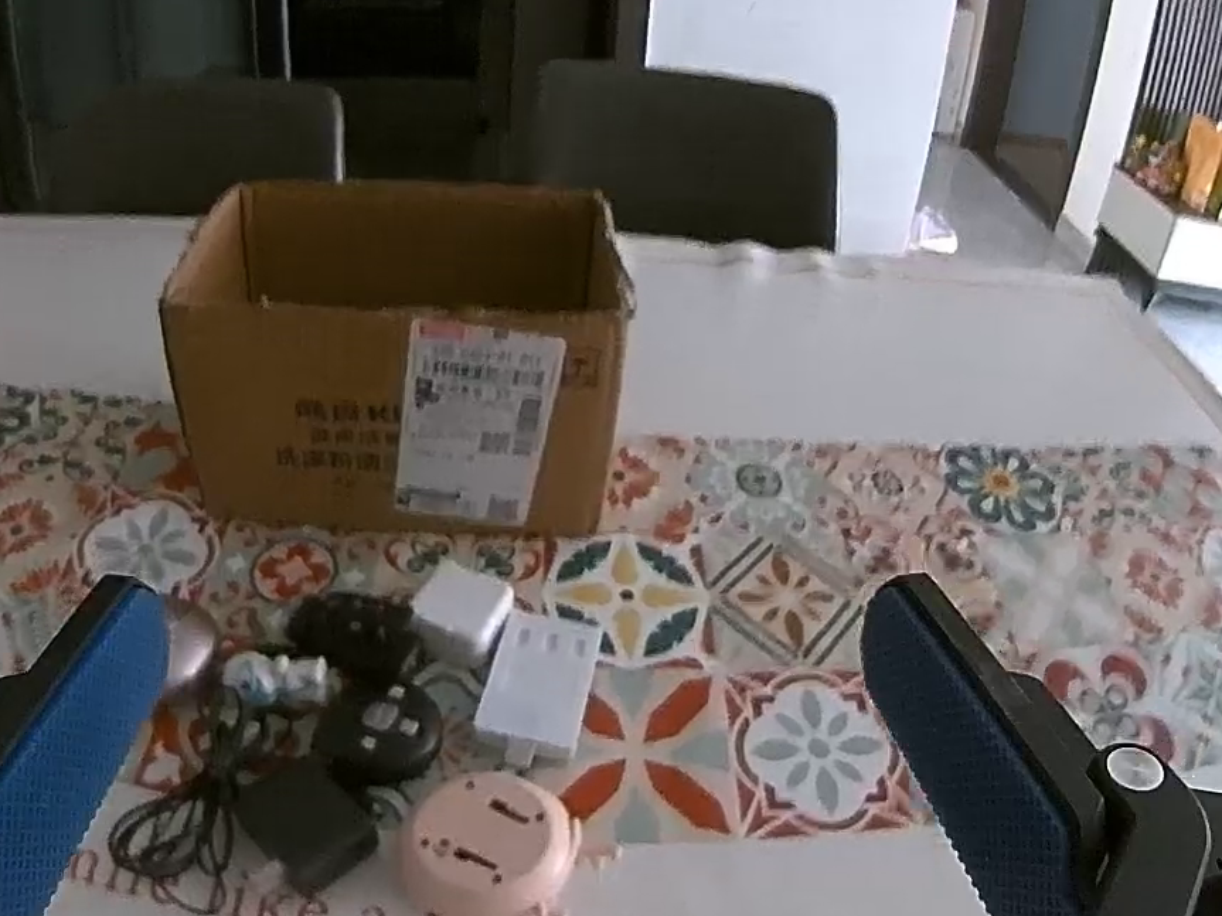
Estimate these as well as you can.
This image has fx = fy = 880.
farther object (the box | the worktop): The worktop.
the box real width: 23.8 cm.
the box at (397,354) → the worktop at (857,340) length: 44.9 cm.
